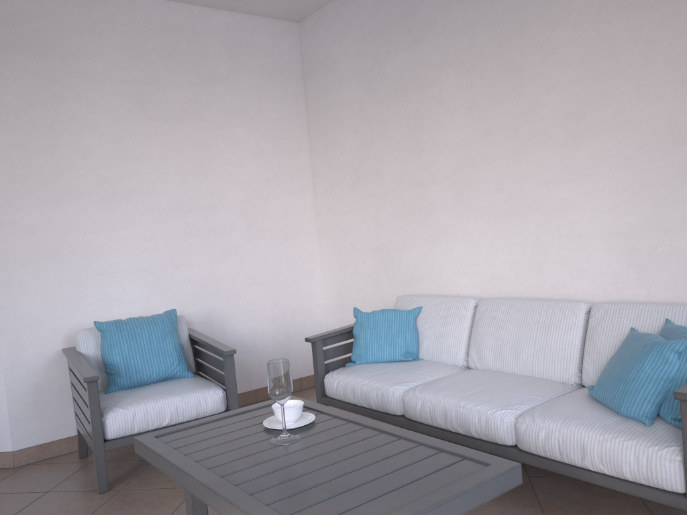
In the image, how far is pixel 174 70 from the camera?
4116mm

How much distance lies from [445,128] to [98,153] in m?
2.20

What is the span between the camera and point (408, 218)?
12.9 ft

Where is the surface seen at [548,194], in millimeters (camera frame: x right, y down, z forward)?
(1065, -326, 3092)

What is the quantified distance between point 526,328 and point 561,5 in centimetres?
161

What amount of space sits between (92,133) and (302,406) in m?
2.48

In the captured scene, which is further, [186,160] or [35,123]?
[186,160]

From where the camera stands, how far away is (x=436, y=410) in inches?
108

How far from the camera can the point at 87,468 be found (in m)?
3.35

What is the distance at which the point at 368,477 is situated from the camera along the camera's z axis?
172 cm

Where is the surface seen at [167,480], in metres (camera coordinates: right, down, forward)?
(-0.91, 1.15, 3.07)

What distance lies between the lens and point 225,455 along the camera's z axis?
2.01 meters

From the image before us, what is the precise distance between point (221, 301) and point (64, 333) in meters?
1.05

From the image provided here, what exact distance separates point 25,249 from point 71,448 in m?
1.25

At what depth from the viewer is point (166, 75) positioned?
408 cm

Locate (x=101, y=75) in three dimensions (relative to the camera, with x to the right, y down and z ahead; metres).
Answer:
(-1.55, -1.17, 3.82)

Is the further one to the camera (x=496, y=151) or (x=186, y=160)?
(x=186, y=160)

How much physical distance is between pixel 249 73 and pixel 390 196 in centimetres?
147

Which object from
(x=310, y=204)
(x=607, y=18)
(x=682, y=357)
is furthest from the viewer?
(x=310, y=204)

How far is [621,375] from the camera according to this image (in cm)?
225

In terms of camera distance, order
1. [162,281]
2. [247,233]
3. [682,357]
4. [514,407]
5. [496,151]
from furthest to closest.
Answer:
[247,233] → [162,281] → [496,151] → [514,407] → [682,357]

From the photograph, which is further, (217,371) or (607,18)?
(217,371)

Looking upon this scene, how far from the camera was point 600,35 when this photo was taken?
110 inches
